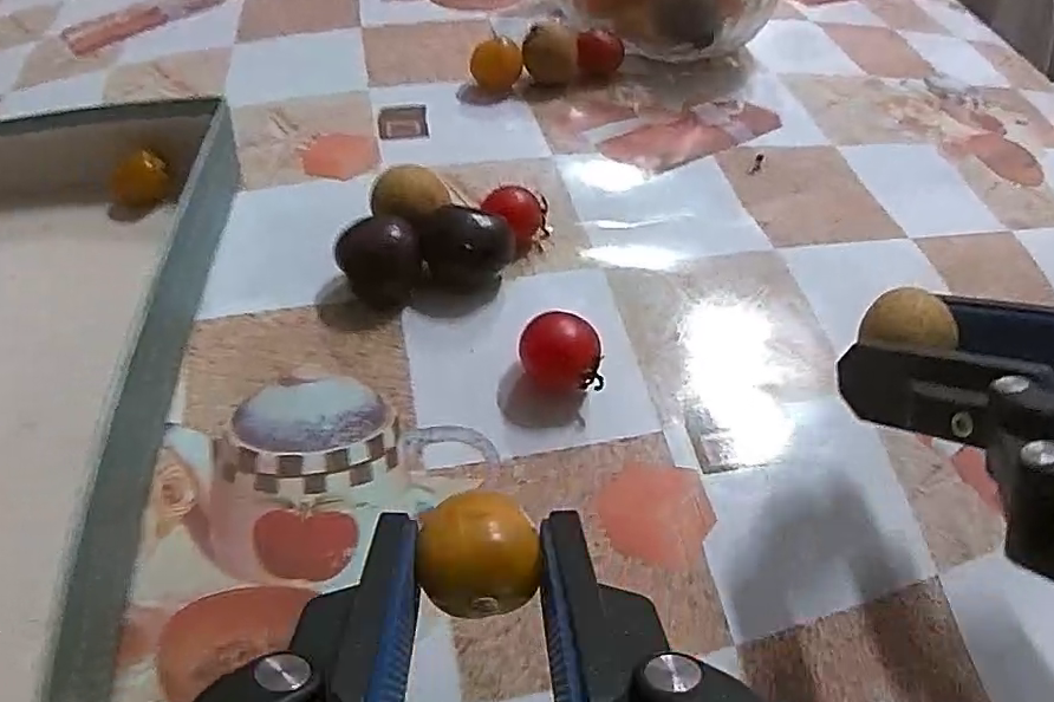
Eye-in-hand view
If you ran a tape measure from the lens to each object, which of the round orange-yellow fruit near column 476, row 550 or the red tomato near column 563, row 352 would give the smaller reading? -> The round orange-yellow fruit
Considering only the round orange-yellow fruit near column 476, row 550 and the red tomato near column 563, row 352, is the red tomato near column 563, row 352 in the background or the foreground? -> The background
